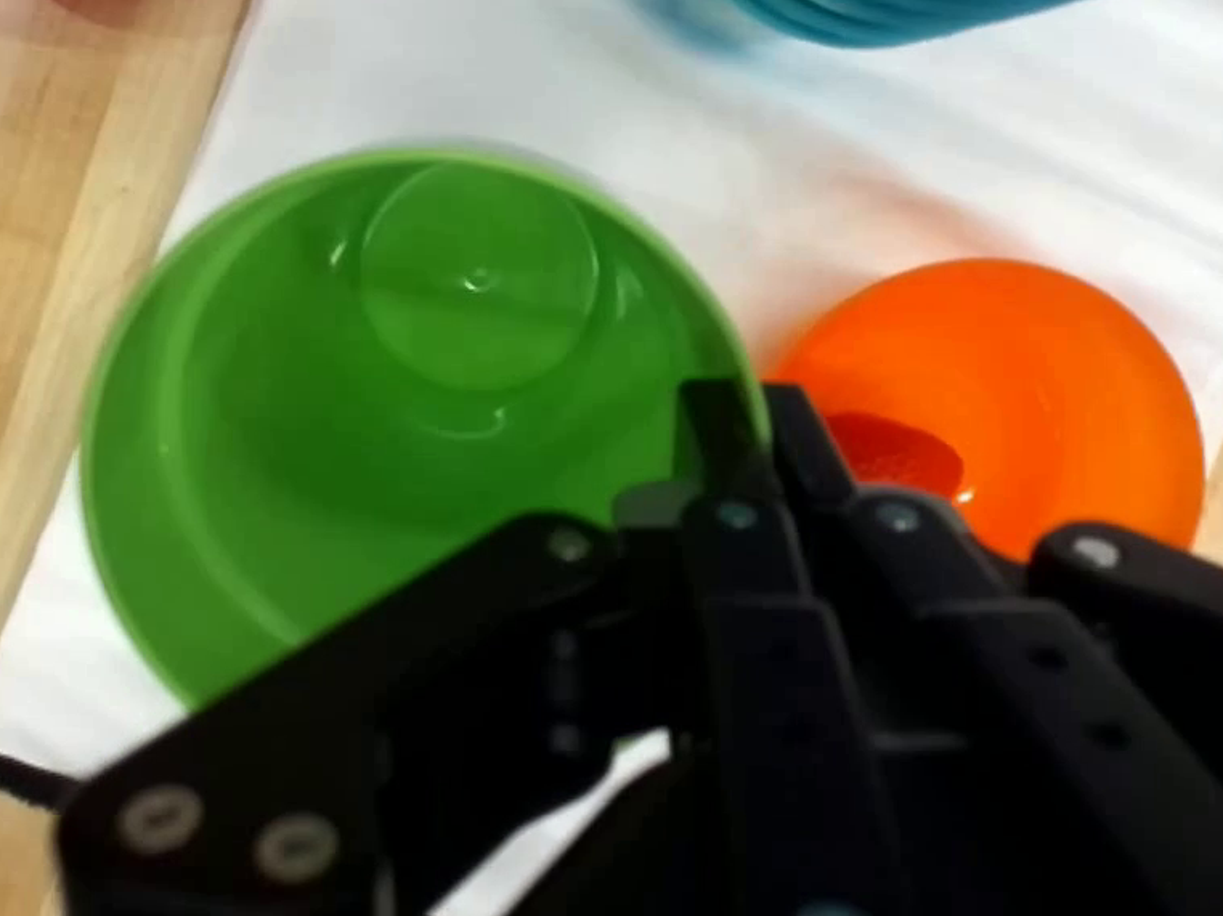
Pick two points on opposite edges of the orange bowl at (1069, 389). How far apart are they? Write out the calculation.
True span ≈ 11.1 cm
Edges: (834, 306), (1203, 505)
Apparent span = sqrt((1203 - 834)^2 + (505 - 306)^2) = 419 px
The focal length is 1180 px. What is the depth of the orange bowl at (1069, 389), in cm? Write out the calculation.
Distance = focal length * true span / apparent span = 1180 * 11.1 / 419 = 31.3 cm
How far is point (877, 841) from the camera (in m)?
0.073
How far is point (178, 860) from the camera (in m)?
0.079
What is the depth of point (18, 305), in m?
0.341
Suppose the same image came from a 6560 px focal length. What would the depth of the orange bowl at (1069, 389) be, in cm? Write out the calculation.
Distance = focal length * true span / apparent span = 6560 * 11.1 / 419 = 173.8 cm
